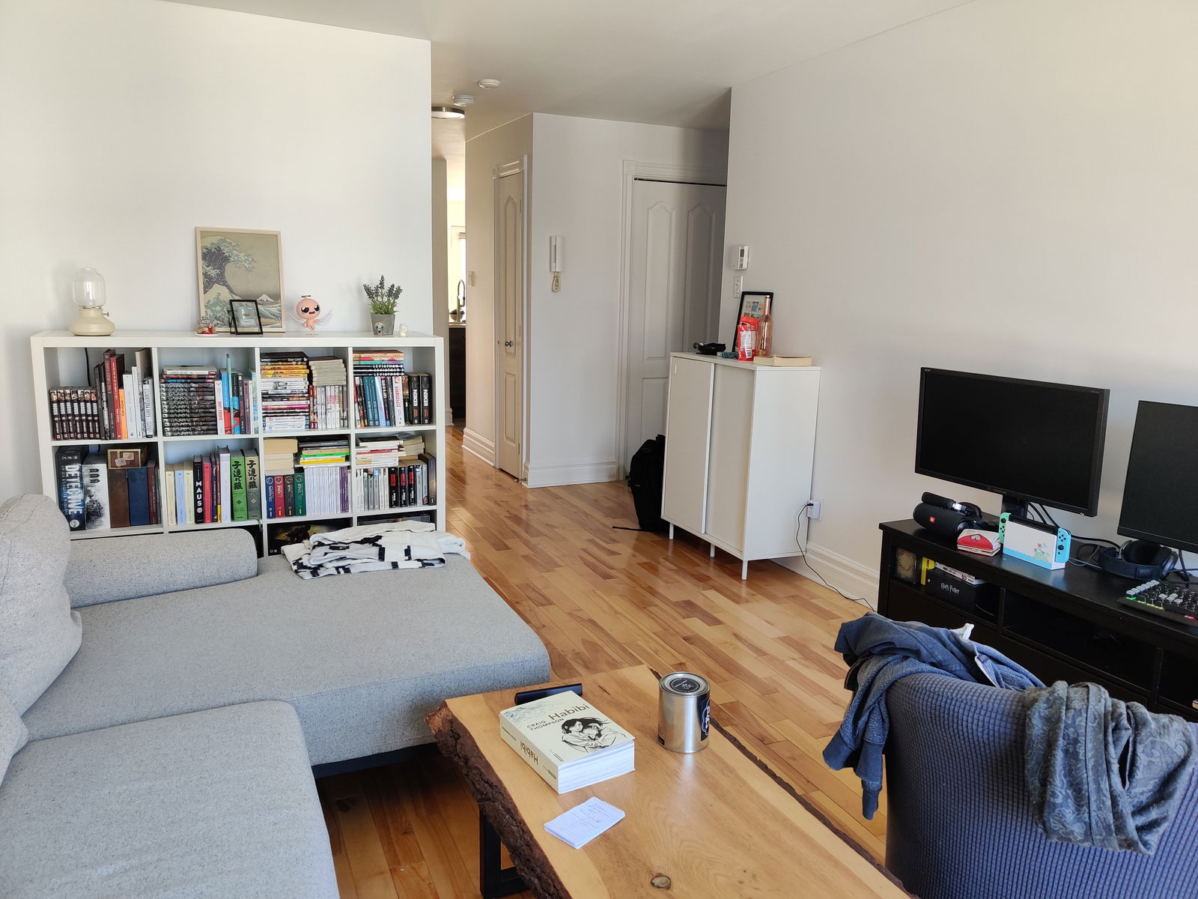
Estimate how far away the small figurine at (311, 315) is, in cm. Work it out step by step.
Edges: (296, 302), (324, 324)
Real span ≈ 14.5 cm
Span in the image = √((324 - 296)² + (324 - 302)²) = 36 px
Focal length ≈ 930 px
Depth = focal length × real span / span in the image = 930 × 14.5 / 36 = 374.6 cm
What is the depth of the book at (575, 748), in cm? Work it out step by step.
Edges: (501, 712), (633, 770)
Real span ≈ 29.0 cm
Span in the image = √((633 - 501)² + (770 - 712)²) = 144 px
Depth = focal length × real span / span in the image = 930 × 29.0 / 144 = 187.3 cm
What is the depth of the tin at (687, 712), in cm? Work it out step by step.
Edges: (685, 671), (683, 753)
Real span ≈ 16.7 cm
Span in the image = √((685 - 683)² + (753 - 671)²) = 82 px
Depth = focal length × real span / span in the image = 930 × 16.7 / 82 = 189.4 cm
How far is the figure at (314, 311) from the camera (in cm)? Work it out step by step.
Edges: (301, 296), (330, 320)
Real span ≈ 15.3 cm
Span in the image = √((330 - 301)² + (320 - 296)²) = 38 px
Depth = focal length × real span / span in the image = 930 × 15.3 / 38 = 374.4 cm
